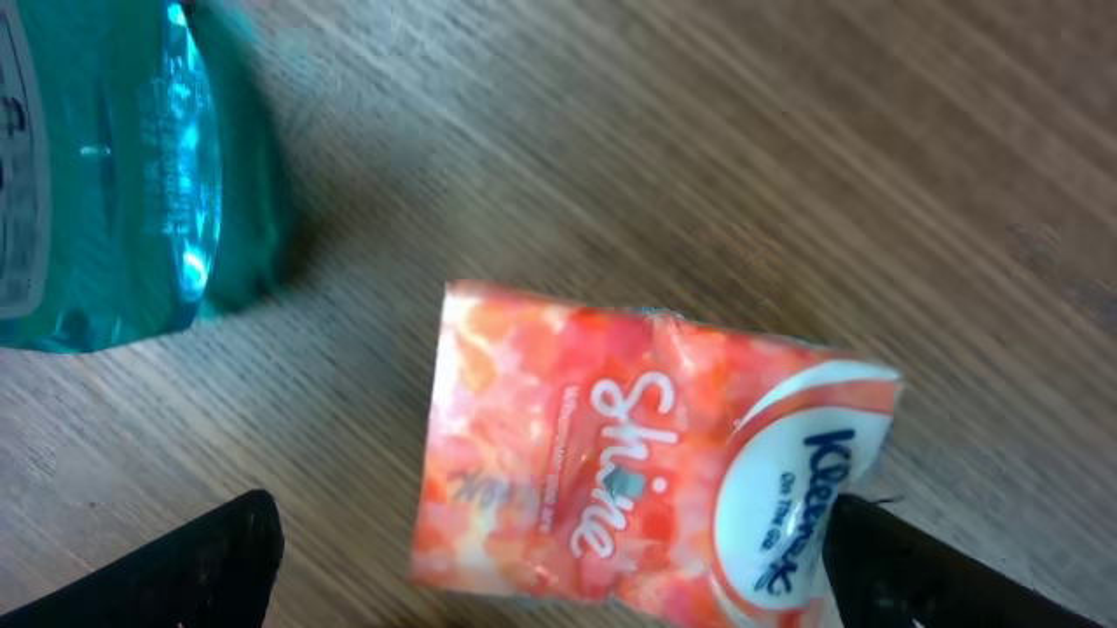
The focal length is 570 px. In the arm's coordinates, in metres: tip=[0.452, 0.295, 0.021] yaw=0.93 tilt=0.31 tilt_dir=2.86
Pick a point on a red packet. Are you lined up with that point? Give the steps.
Red packet: pixel (650, 438)
Going straight down, the gripper lands at: (551, 520)
Error right in the image ≈ 0.016 m
Error up in the image ≈ 0.016 m
Image right, in the arm's axes = (cos(yaw), sin(yaw)) = (cos(0.93), sin(0.93)) = (0.598, 0.802)
Image up, in the arm's axes = (-sin(yaw), cos(yaw)) = (-0.802, 0.598)
Move = error right * image right + error up * image up = 0.016 * (0.598, 0.802) + 0.016 * (-0.802, 0.598) = (-0.003, 0.022) m
New position = tip + move = (0.452, 0.295) + (-0.003, 0.022) = (0.449, 0.317) m
Length of the move = sqrt((-0.003)^2 + 0.022^2) = 0.022 m
Lined up (within 0.02 m)? 0.022 >= 0.02, so no
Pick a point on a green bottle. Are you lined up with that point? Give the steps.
Green bottle: pixel (123, 149)
Going straight down, the gripper lands at: (551, 520)
Error right in the image ≈ -0.079 m
Error up in the image ≈ 0.063 m
Image right, in the arm's axes = (cos(yaw), sin(yaw)) = (cos(0.93), sin(0.93)) = (0.598, 0.802)
Image up, in the arm's axes = (-sin(yaw), cos(yaw)) = (-0.802, 0.598)
Move = error right * image right + error up * image up = -0.079 * (0.598, 0.802) + 0.063 * (-0.802, 0.598) = (-0.098, -0.026) m
New position = tip + move = (0.452, 0.295) + (-0.098, -0.026) = (0.354, 0.269) m
Length of the move = sqrt((-0.098)^2 + (-0.026)^2) = 0.101 m
Lined up (within 0.02 m)? 0.101 >= 0.02, so no
